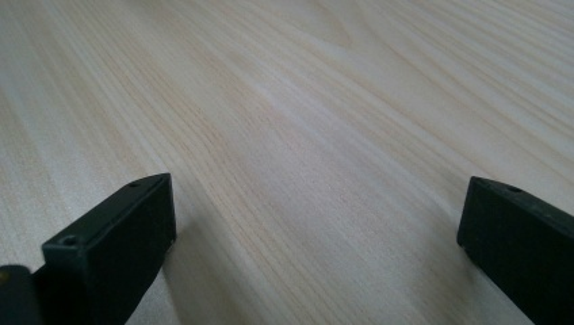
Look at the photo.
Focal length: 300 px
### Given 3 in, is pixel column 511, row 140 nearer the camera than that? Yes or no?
No

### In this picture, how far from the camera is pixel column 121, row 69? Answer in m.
Around 0.133 m.

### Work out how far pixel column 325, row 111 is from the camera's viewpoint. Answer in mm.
About 121 mm from the camera.

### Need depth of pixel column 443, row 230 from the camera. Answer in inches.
Depth: 3.9 in.

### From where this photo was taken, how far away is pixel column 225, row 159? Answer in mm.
Maybe 112 mm.

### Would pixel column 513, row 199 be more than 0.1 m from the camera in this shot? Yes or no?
No

